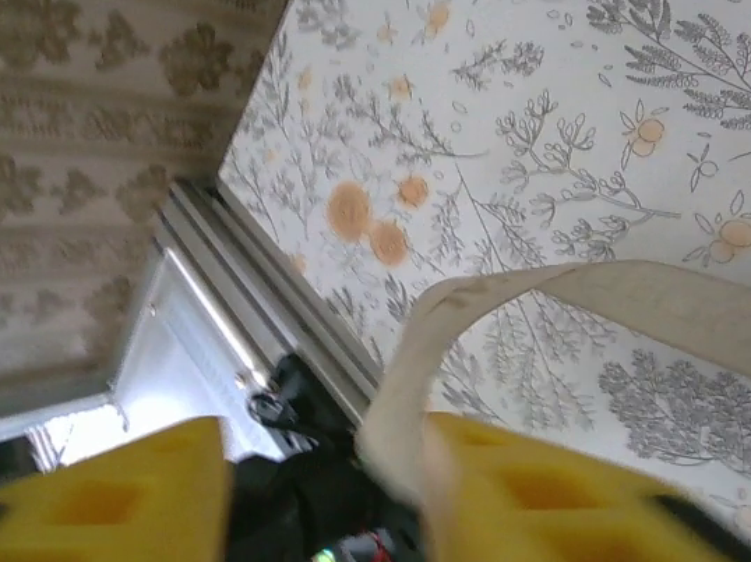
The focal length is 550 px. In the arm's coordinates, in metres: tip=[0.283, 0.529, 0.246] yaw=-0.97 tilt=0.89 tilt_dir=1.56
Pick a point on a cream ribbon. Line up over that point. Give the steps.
Cream ribbon: pixel (698, 314)
Going straight down, the gripper lands at: (659, 310)
Error right in the picture ≈ 0.015 m
Error up in the picture ≈ -0.001 m
Picture right, in the arm's axes = (cos(yaw), sin(yaw)) = (cos(-0.97), sin(-0.97)) = (0.565, -0.825)
Picture up, in the arm's axes = (-sin(yaw), cos(yaw)) = (0.825, 0.565)
Move = error right × picture right + error up × picture up = 0.015 × (0.565, -0.825) + (-0.001) × (0.825, 0.565) = (0.008, -0.013) m
Target = tip + move = (0.283, 0.529) + (0.008, -0.013) = (0.291, 0.516) m
Length of the move = √(0.008² + (-0.013)²) = 0.015 m
Lined up to begin with (within 0.02 m)? 0.015 < 0.02, so yes
